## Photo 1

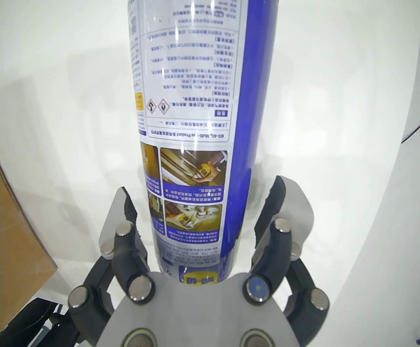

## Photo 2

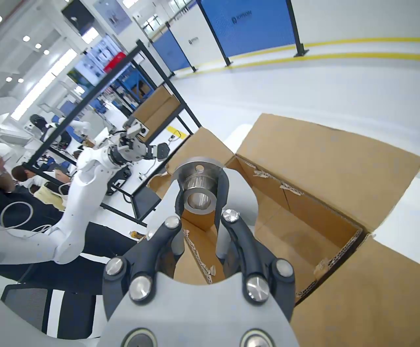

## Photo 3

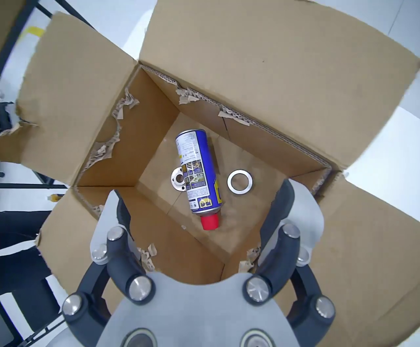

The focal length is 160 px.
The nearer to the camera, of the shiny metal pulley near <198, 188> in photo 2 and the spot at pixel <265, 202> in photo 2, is the shiny metal pulley near <198, 188> in photo 2.
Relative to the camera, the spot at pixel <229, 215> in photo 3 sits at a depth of 13 inches.
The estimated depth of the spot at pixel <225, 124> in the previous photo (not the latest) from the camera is 76 inches.
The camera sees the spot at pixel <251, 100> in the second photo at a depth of 75 inches.
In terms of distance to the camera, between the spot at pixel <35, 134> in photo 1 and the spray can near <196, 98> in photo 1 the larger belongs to the spot at pixel <35, 134> in photo 1.
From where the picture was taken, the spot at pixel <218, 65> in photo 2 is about 119 inches away.
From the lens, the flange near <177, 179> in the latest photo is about 15 inches away.
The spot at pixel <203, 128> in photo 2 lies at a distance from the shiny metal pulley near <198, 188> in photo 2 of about 14 inches.
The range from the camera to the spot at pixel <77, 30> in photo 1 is 4 inches.
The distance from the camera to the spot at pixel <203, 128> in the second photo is 17 inches.
